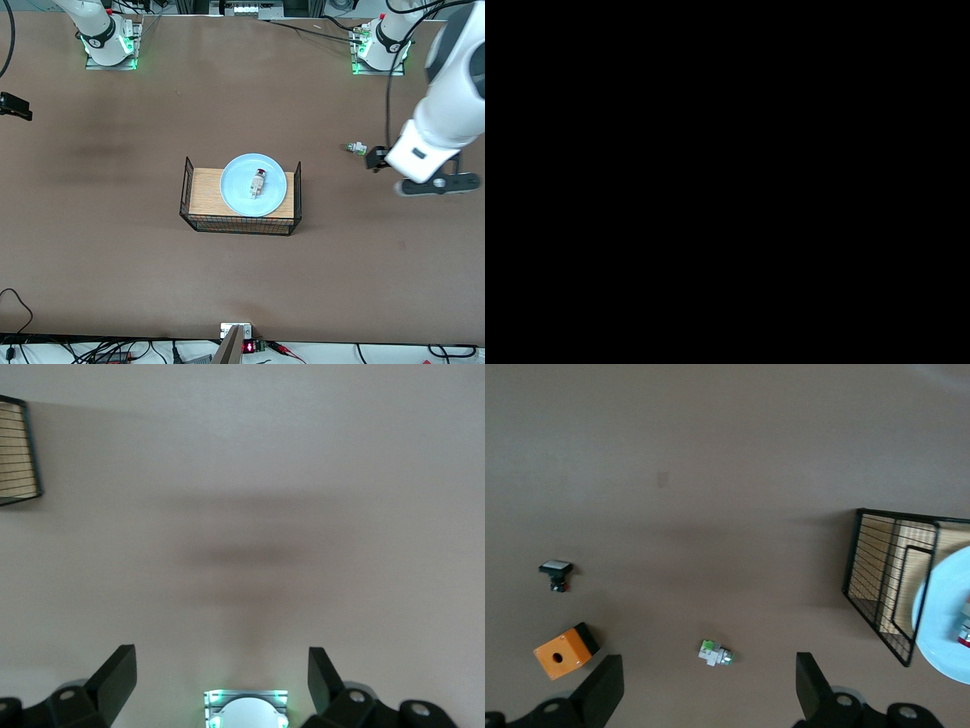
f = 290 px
What depth does the camera see point x=851, y=435 at in centimeters? Number only.
49.1
Distance from point x=747, y=426 to the white cap at x=557, y=571 in centimeters? Number only.
45.1
which one closer to camera, point x=742, y=682 or point x=747, y=426?
point x=747, y=426
